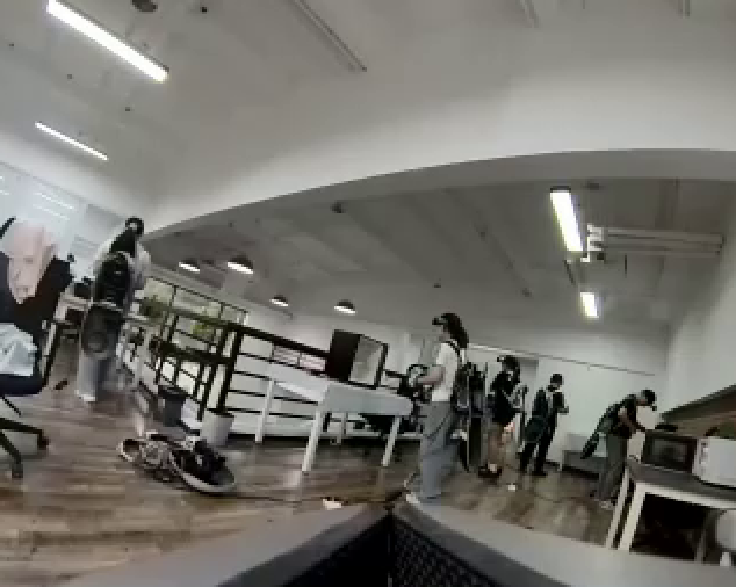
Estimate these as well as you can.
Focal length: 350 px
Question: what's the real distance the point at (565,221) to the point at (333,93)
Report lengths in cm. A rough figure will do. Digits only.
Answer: 257

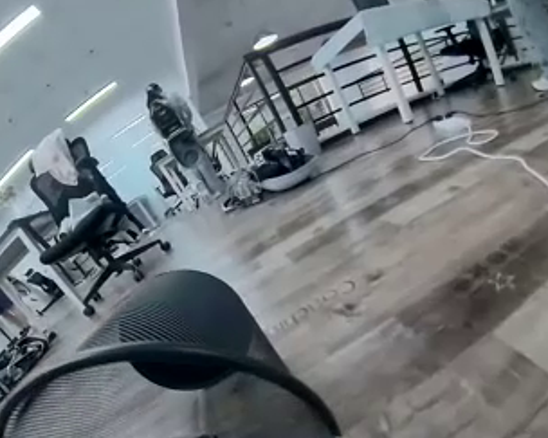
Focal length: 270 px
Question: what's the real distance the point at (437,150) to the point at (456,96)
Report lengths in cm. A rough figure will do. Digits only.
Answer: 173

